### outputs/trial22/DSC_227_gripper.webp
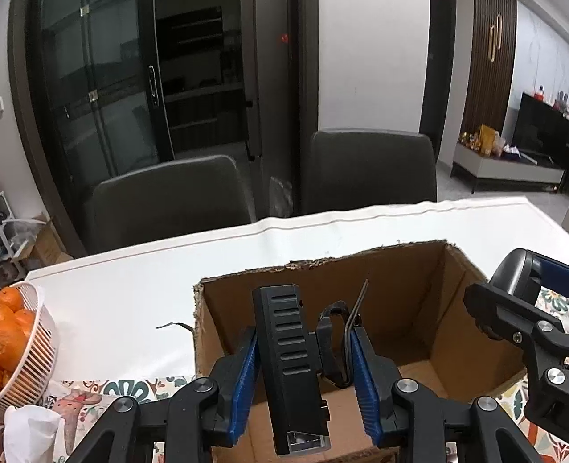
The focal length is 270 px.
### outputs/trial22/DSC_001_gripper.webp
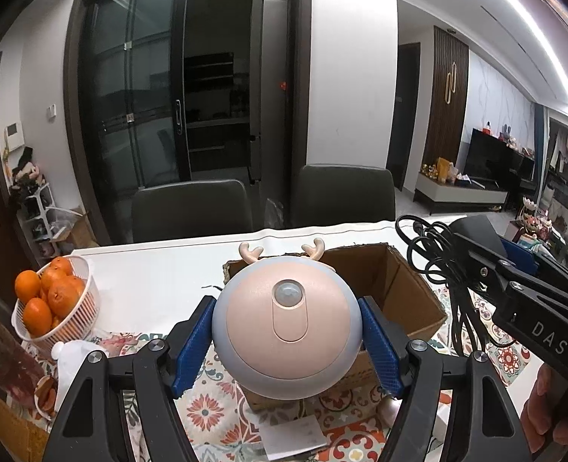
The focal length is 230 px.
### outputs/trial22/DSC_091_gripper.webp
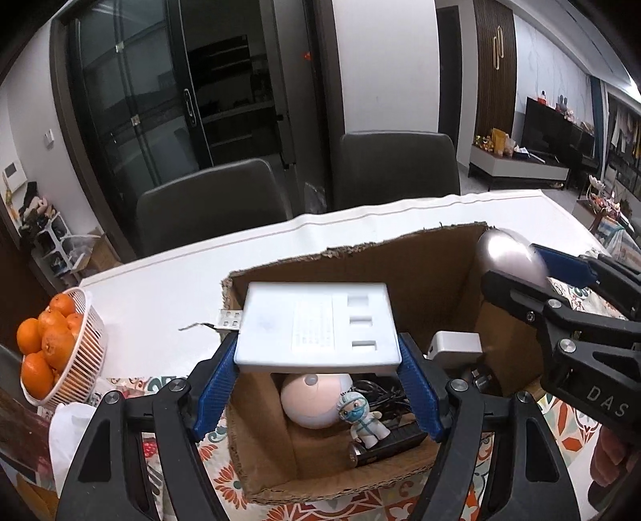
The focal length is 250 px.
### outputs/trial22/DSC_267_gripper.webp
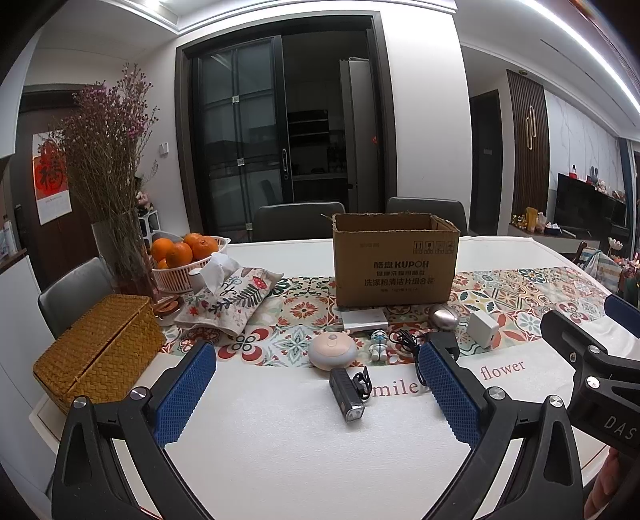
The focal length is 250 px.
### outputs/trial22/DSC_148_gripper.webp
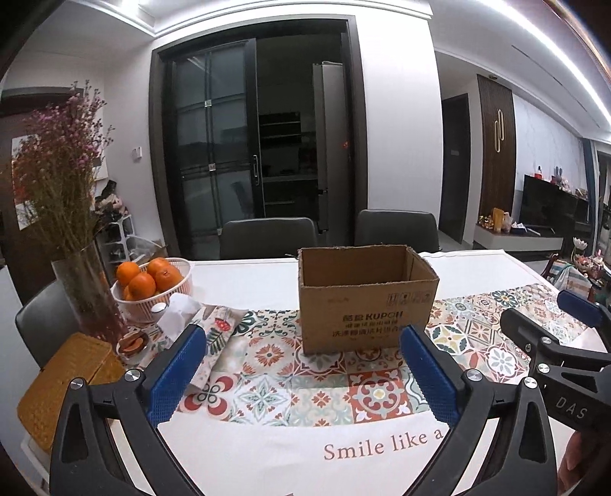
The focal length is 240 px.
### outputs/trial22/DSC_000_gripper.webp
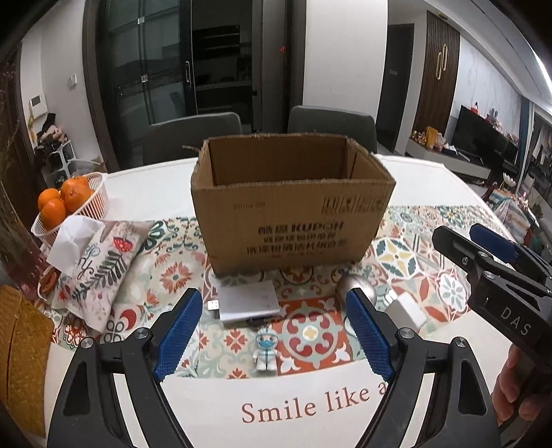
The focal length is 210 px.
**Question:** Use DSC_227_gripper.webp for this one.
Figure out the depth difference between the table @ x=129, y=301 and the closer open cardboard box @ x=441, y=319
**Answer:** about 5.4 inches

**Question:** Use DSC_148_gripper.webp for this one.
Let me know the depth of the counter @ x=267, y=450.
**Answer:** about 9.3 inches

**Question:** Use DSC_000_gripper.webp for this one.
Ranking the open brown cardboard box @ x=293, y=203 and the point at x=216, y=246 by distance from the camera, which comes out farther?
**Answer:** the point at x=216, y=246

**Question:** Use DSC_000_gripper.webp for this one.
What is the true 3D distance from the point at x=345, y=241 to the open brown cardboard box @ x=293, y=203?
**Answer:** about 4.1 inches

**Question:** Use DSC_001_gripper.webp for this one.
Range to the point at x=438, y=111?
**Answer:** about 78.5 inches

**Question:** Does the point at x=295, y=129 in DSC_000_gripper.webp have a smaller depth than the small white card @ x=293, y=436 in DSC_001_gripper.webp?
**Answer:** no

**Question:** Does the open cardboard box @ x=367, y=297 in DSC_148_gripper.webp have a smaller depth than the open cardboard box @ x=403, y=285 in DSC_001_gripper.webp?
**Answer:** no

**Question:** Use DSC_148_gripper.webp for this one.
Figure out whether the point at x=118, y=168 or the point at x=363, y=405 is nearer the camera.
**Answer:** the point at x=363, y=405

